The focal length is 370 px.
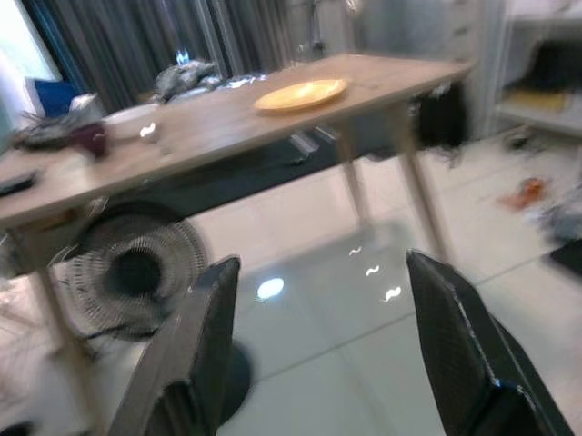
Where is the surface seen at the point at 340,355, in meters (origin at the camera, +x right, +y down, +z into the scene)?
(0.127, 0.395, 1.053)

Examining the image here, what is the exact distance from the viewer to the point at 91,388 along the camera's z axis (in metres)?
0.90

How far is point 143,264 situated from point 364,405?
0.64m

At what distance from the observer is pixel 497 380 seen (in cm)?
6.6

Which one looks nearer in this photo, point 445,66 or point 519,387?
point 519,387

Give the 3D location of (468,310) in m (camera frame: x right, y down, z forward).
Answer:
(0.037, 0.020, 0.078)

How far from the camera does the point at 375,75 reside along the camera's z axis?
899mm

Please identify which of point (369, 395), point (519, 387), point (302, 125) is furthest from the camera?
point (369, 395)

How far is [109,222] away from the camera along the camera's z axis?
852 millimetres

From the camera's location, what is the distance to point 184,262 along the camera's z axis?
3.054ft

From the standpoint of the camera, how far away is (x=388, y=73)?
898 mm

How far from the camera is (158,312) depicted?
867mm

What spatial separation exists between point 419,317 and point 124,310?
0.86m

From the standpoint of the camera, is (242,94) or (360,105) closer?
(360,105)

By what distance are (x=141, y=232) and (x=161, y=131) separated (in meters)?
0.25

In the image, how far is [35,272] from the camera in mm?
773

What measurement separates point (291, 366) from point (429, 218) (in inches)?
22.64

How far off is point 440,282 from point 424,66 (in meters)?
0.93

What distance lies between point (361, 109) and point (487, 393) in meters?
0.76

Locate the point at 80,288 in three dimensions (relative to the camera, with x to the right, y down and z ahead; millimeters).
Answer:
(-469, 152, 788)

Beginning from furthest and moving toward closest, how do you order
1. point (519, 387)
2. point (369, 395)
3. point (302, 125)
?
point (369, 395) > point (302, 125) > point (519, 387)

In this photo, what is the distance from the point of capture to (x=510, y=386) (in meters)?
0.07

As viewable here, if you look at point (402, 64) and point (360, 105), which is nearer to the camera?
point (360, 105)
